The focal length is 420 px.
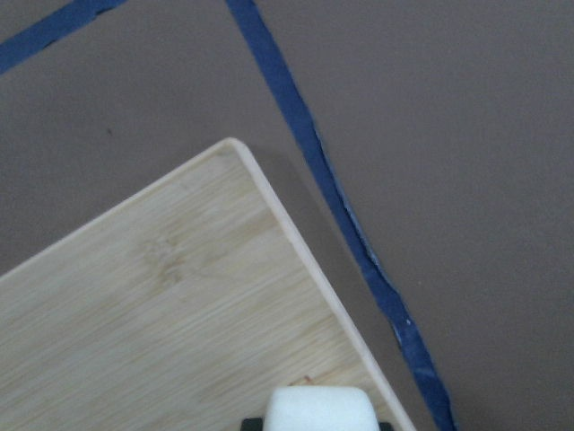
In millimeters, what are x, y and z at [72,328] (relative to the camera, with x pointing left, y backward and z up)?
(78, -151, -40)

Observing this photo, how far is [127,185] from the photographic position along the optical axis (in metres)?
0.159

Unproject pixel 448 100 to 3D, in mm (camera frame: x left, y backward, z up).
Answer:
(-60, -155, 44)

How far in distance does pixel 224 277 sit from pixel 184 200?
30 millimetres

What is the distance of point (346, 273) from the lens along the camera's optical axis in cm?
15.8

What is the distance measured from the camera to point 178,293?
147mm

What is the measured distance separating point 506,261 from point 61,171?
0.173m

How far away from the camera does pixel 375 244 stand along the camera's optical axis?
158 mm

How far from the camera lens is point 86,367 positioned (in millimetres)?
152

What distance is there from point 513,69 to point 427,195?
55 mm

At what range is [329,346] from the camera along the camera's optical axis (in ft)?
0.479

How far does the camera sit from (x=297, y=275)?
14.5 centimetres

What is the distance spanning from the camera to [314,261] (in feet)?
0.485

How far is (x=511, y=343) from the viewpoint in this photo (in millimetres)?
158

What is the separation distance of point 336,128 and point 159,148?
0.067 metres

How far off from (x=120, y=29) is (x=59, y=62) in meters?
0.027

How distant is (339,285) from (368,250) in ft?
0.057

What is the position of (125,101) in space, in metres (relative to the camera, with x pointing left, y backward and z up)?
(0.062, -0.158, 0.044)
